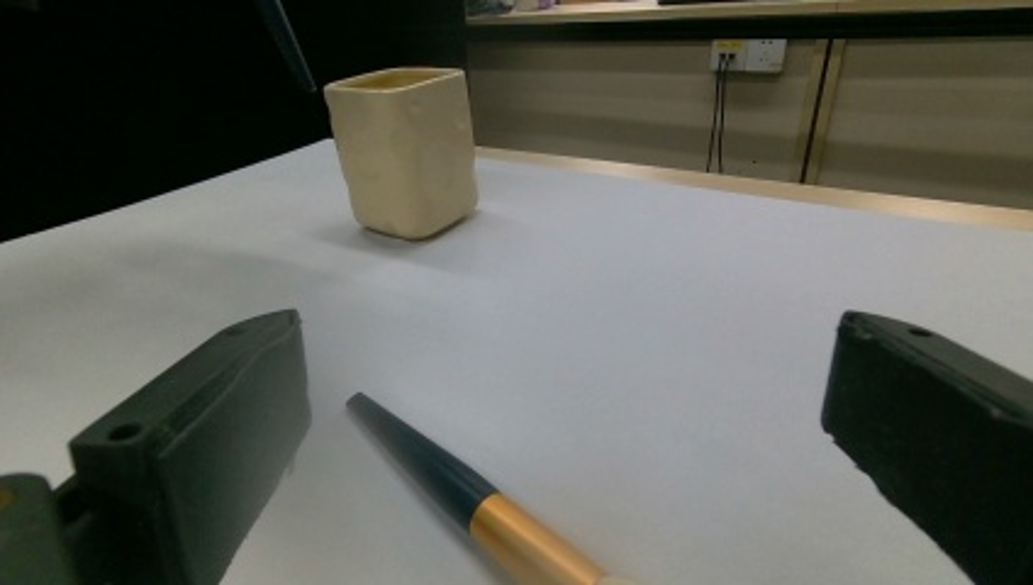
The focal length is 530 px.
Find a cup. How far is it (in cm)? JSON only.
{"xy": [403, 152], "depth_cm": 35.2}
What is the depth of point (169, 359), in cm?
28.5
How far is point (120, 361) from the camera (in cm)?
28.6
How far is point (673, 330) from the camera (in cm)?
27.2
